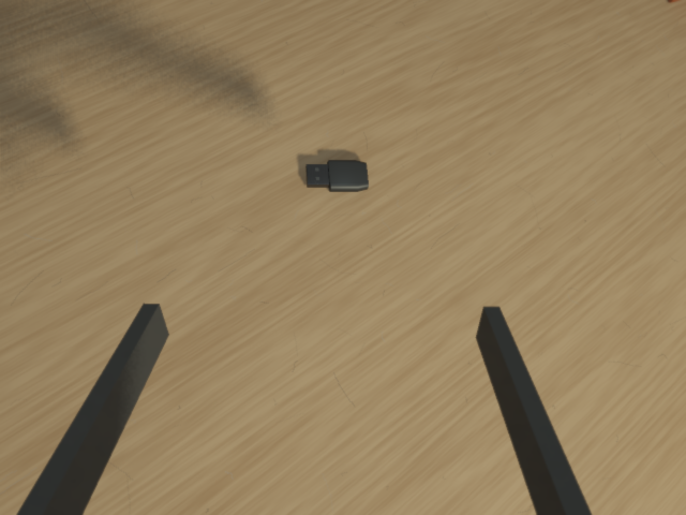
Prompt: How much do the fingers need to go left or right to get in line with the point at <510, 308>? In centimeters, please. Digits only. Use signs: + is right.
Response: +9.8

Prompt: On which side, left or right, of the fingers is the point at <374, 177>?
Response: right

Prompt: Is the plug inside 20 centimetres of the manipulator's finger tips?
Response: Yes.

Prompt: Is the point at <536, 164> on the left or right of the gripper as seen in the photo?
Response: right

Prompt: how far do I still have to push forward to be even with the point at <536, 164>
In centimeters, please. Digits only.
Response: 14.9

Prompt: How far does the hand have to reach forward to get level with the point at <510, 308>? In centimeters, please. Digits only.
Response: 7.8

